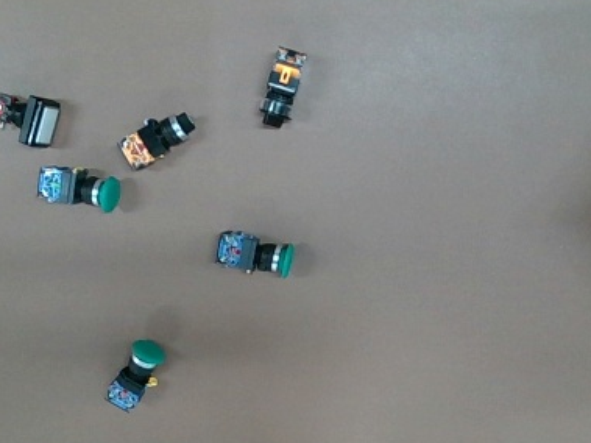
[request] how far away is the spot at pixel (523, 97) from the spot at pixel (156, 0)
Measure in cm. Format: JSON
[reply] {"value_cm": 38.8}
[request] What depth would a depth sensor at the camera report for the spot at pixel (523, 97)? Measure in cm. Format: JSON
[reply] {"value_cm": 62.7}
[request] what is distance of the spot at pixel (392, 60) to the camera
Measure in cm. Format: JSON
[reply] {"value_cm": 62.8}
